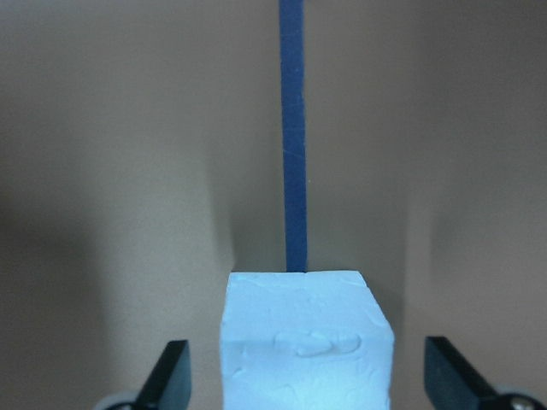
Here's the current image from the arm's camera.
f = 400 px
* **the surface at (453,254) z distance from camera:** 184 mm
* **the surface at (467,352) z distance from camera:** 194 mm
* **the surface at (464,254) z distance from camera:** 184 mm
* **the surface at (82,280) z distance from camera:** 184 mm
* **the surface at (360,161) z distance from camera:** 174 mm
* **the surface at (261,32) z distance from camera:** 163 mm
